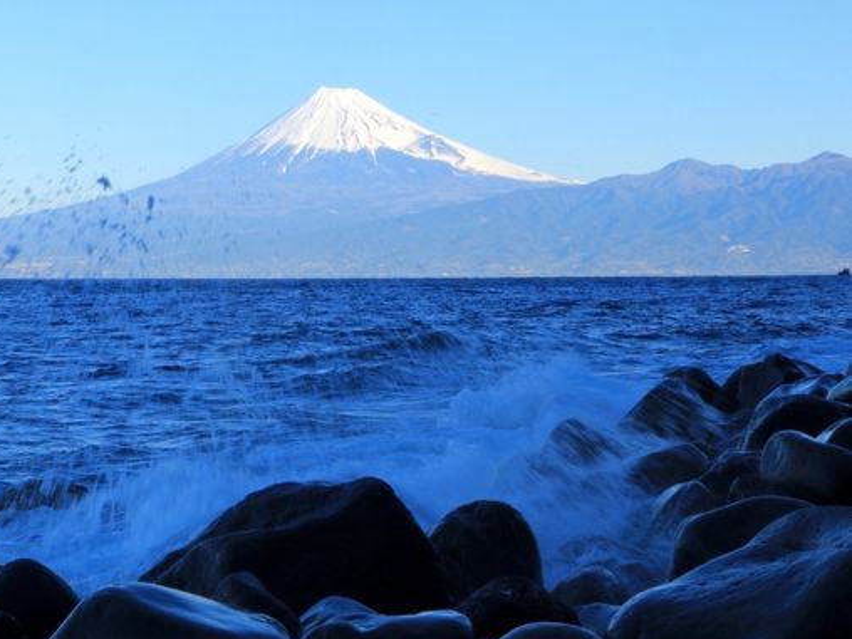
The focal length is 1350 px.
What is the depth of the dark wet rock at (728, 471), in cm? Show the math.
Opposite edges: (698, 478), (757, 478)
Actual span ≈ 30.7 cm
Apparent span = 757 - 698 = 59 px
Depth = focal length * actual span / apparent span = 1350 * 30.7 / 59 = 702.5 cm
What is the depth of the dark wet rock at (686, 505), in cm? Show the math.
Opposite edges: (653, 527), (715, 493)
Actual span ≈ 37.3 cm
Apparent span = sqrt((715 - 653)^2 + (527 - 493)^2) = 71 px
Depth = focal length * actual span / apparent span = 1350 * 37.3 / 71 = 709.2 cm
